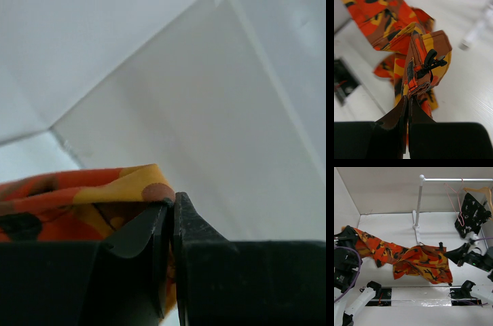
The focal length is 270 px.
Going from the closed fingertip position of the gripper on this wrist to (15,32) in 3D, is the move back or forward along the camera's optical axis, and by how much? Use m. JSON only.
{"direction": "forward", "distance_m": 0.184}

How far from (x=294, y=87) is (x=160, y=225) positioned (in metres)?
0.61

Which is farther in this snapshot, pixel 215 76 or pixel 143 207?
pixel 215 76

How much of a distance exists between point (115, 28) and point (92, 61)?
95mm

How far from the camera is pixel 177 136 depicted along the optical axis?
2.295ft

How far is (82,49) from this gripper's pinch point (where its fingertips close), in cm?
41.8

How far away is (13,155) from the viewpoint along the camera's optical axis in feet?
2.03

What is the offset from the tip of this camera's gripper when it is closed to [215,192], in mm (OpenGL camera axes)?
(141, -65, -587)

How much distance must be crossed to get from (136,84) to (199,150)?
233 mm

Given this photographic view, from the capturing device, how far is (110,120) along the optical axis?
2.384 feet

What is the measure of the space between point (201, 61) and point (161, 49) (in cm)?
10.0

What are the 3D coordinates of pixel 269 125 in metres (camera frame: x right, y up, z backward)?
(0.260, 0.092, -0.632)

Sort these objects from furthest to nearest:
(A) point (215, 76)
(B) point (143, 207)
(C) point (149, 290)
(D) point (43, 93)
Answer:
(A) point (215, 76) → (D) point (43, 93) → (B) point (143, 207) → (C) point (149, 290)

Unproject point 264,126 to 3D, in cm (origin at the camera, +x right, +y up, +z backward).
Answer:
(25.0, 9.1, -63.4)

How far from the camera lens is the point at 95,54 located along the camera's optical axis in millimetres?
531

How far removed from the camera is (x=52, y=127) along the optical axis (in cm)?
76.2

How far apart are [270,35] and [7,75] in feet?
1.66

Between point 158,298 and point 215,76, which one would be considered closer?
point 158,298

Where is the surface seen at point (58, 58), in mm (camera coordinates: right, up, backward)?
(-173, 174, -454)

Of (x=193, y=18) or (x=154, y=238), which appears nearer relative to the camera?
(x=154, y=238)

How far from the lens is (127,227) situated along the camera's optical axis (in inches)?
3.63

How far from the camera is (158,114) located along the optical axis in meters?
0.69

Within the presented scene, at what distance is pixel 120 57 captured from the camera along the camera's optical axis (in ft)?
2.05

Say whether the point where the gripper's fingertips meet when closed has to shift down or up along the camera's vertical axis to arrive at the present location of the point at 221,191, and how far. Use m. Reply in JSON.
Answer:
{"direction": "down", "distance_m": 0.062}

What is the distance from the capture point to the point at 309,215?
0.69 meters

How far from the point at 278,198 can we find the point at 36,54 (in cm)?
63.0

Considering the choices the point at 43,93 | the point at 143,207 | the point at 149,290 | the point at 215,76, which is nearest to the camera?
the point at 149,290
